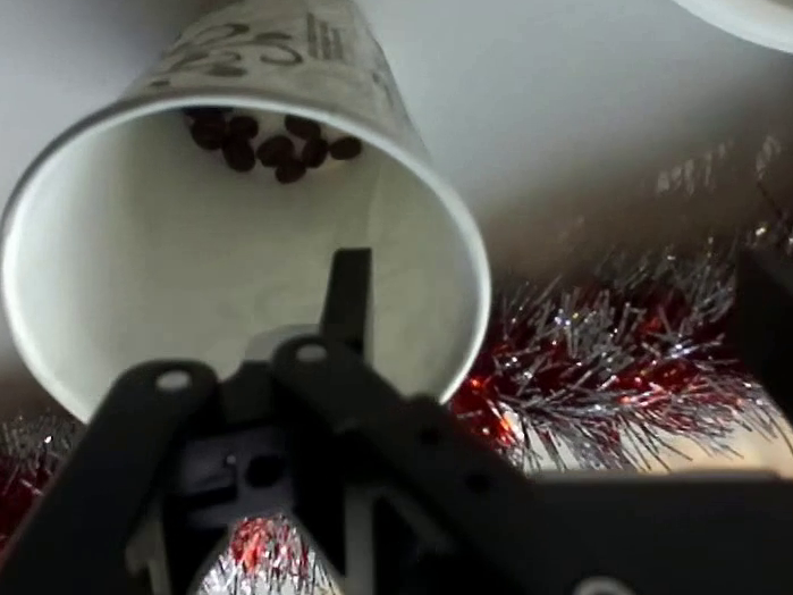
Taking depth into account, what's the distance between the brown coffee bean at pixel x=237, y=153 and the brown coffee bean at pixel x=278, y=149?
About 0.5 inches

